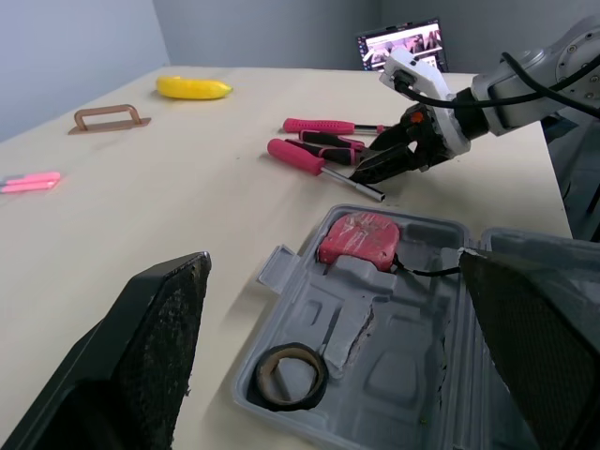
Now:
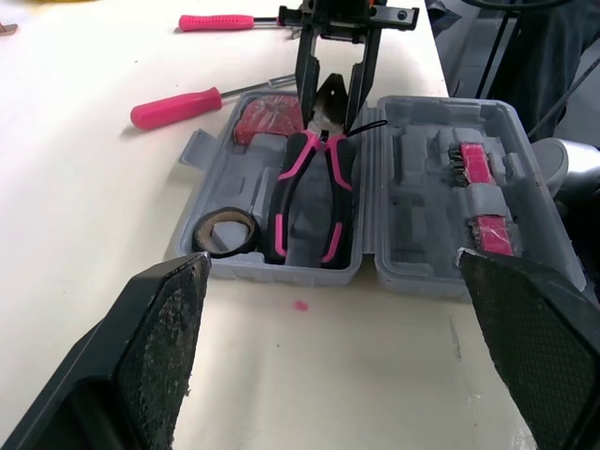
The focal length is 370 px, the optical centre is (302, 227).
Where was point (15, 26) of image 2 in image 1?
[149, 119]
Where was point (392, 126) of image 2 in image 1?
hidden
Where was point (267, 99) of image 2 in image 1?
[358, 217]
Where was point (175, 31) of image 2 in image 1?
[279, 131]
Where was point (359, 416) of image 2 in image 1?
out of view
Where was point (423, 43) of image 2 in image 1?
[537, 163]
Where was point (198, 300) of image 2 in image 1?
on the gripper
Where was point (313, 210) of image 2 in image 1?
[394, 363]
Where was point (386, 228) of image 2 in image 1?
[487, 413]
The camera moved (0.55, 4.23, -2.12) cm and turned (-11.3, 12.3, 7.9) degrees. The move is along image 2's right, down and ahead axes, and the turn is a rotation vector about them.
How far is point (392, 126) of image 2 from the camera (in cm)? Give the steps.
Match in image 1: hidden, so can't triangulate
Depth ≈ 32.3 cm
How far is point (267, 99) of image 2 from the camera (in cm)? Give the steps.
Match in image 1: (358, 217)
Lens distortion: small
Without the rotation = (358, 217) rotated by (11.3, -12.3, -7.9) degrees = (271, 141)
Shift in y = 141 - 99 = 42 px
Pixels from centre = 141 - 227 = -86 px
Depth = (focal length × move down - pixels from centre × move ahead) / shift = (370 × 4.23 - (-86) × (-2.12)) / 42 = (1565.1 - 182.32) / 42 = 1382.78 / 42 = 32.9 cm
